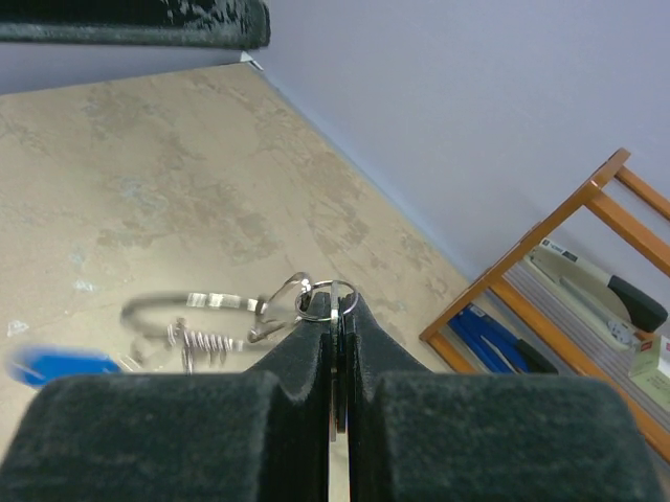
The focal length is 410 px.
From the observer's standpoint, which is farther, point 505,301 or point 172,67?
point 172,67

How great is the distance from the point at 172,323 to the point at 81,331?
8.6 cm

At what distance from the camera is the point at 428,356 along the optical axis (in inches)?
21.54

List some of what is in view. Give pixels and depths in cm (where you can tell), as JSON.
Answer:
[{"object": "thin silver keyring", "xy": [355, 300]}, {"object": "blue-headed key", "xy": [52, 366], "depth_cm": 38.4}]

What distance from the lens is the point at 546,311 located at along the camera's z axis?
453 mm

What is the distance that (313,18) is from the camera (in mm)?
702

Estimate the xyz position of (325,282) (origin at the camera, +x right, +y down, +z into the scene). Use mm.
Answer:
(-21, 32, 505)

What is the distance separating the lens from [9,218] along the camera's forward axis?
1.487 ft

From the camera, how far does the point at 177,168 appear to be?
22.96 inches

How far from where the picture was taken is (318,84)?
750 mm

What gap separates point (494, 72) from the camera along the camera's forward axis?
54.4cm

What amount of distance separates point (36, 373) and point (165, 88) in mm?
491

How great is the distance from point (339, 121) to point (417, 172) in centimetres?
17.9

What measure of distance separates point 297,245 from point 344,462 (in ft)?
0.935

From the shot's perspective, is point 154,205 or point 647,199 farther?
point 154,205

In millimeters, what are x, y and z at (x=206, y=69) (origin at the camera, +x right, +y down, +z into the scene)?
(-248, -343, 747)

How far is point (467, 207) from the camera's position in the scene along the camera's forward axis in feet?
2.127

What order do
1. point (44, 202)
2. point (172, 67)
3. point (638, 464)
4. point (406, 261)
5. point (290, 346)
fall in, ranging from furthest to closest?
point (172, 67) → point (406, 261) → point (44, 202) → point (290, 346) → point (638, 464)
